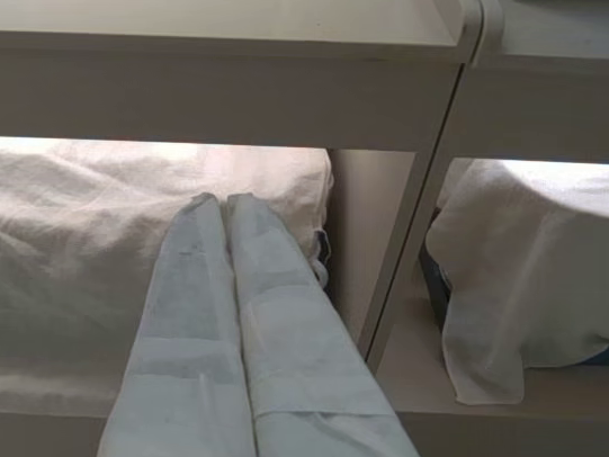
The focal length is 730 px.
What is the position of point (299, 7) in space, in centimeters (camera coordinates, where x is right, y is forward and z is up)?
(-0.7, 61.6, 18.0)

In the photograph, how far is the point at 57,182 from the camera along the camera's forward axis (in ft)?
2.863

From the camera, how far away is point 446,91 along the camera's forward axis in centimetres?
62.8

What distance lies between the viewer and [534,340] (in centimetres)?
98.3

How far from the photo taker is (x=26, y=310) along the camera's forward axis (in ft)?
2.819

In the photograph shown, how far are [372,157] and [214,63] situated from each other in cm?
27.1

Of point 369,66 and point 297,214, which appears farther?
point 297,214

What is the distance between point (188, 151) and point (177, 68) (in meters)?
0.334

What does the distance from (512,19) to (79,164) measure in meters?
0.515

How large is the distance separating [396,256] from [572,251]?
26.3cm

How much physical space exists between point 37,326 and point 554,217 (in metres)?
0.623

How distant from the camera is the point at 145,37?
0.556m

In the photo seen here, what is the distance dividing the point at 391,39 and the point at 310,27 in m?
0.063

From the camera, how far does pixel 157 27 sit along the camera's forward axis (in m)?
0.564

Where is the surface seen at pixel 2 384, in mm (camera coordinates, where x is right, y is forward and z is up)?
(-380, 868, -197)

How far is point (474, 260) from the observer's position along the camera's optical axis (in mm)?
996

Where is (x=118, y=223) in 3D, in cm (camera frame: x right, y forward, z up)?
(-22.2, 85.2, 0.7)

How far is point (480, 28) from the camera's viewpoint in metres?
0.589

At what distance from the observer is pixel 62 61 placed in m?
0.559

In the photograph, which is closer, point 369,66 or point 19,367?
point 369,66

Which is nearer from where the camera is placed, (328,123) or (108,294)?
(328,123)
